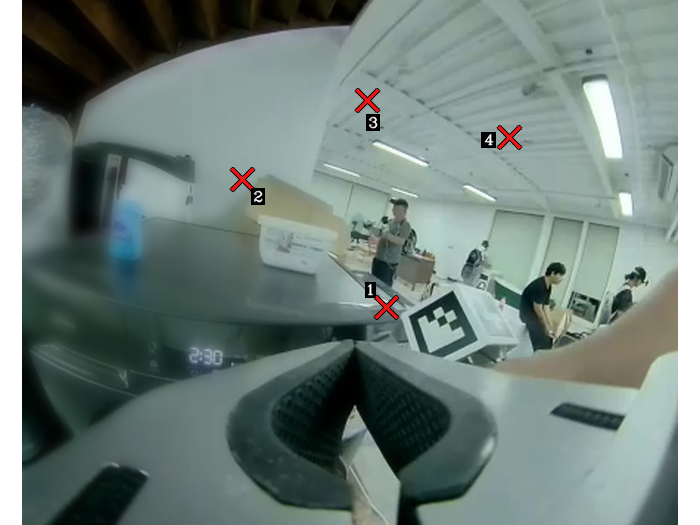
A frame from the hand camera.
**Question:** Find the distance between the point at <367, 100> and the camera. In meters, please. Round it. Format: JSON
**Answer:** {"value_m": 2.5}

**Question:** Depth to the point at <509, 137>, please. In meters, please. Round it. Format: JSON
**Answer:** {"value_m": 2.3}

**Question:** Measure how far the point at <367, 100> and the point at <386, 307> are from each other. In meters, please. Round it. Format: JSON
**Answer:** {"value_m": 3.0}

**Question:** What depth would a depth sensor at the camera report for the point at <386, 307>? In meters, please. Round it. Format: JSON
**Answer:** {"value_m": 0.4}

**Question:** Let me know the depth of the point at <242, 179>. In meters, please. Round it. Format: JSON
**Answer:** {"value_m": 1.4}

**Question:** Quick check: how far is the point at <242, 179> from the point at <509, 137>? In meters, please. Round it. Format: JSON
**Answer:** {"value_m": 3.2}

